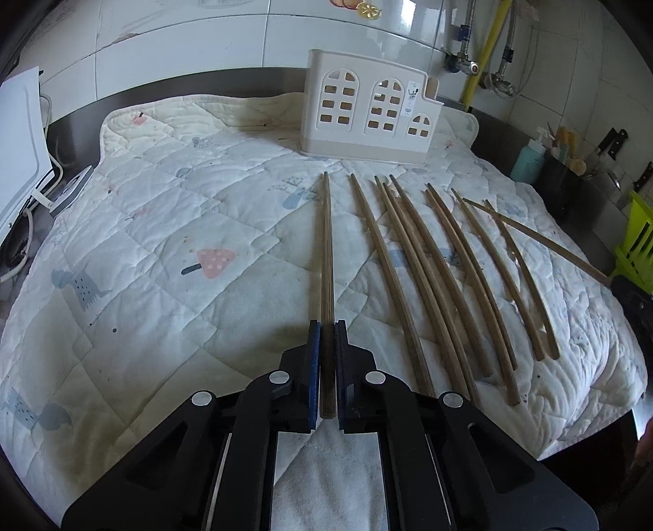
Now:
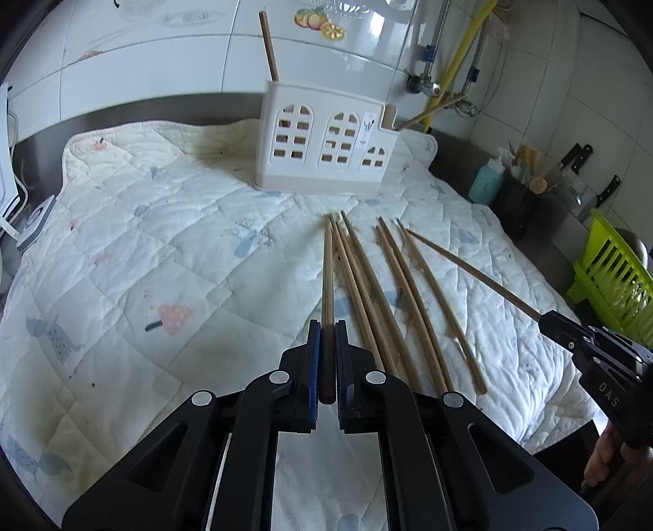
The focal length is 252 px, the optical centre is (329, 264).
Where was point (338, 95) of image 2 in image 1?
[382, 63]
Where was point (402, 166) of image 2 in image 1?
[445, 144]
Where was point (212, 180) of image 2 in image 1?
[256, 147]
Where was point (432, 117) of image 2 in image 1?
[472, 96]
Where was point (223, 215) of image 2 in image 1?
[270, 174]
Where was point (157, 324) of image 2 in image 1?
[195, 267]
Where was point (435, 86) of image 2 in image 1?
[472, 64]
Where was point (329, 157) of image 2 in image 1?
[376, 124]
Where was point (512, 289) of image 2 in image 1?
[560, 263]
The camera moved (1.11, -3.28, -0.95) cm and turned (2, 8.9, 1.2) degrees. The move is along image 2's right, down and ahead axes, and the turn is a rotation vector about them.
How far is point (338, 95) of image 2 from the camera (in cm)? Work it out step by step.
Match in image 1: (382, 63)
Lens distortion: too large to triangulate
Depth by eye ≈ 24.6 cm
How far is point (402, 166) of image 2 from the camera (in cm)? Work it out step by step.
Match in image 1: (445, 144)
Lens distortion: too large to triangulate
Depth by eye ≈ 52.2 cm
